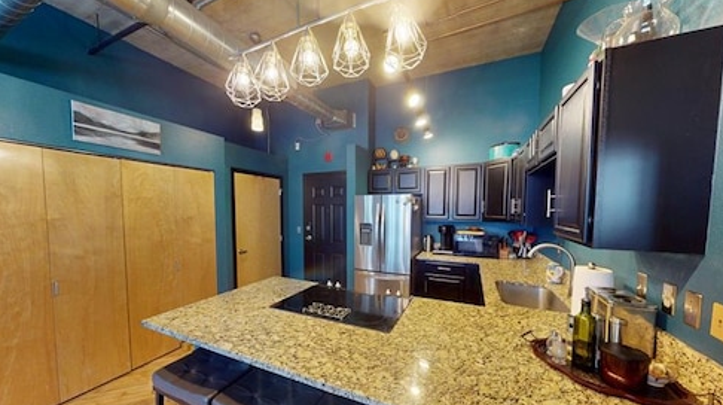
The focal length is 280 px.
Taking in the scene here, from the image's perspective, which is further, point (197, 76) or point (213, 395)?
point (197, 76)

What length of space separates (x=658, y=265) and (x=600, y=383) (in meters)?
0.65

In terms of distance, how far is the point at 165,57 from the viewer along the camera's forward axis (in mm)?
3586

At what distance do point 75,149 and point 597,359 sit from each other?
3.44 meters

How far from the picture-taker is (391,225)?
137 inches

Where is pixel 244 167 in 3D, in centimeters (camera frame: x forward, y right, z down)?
(389, -162, -44)

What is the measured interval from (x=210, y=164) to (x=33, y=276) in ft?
5.64

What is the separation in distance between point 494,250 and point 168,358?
12.6 ft

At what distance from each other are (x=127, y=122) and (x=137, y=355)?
7.02 feet

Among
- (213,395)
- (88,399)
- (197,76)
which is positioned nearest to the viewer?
(213,395)

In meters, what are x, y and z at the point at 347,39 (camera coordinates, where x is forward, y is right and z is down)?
(1.65, -0.08, -0.88)

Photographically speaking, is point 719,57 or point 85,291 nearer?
point 719,57

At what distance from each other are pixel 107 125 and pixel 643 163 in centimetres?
345

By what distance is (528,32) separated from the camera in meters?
3.19

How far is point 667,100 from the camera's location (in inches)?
39.9

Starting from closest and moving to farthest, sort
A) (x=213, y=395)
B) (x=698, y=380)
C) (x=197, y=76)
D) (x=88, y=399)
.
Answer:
1. (x=698, y=380)
2. (x=213, y=395)
3. (x=88, y=399)
4. (x=197, y=76)

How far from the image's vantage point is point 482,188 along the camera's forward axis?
3507mm

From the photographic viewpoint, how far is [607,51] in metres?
1.08

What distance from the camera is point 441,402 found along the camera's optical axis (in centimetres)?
80

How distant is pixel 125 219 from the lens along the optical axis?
2.49 m

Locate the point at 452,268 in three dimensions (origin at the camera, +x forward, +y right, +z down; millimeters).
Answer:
(3166, 1028, 787)

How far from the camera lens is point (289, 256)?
4.65 metres

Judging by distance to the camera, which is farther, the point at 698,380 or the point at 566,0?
the point at 566,0
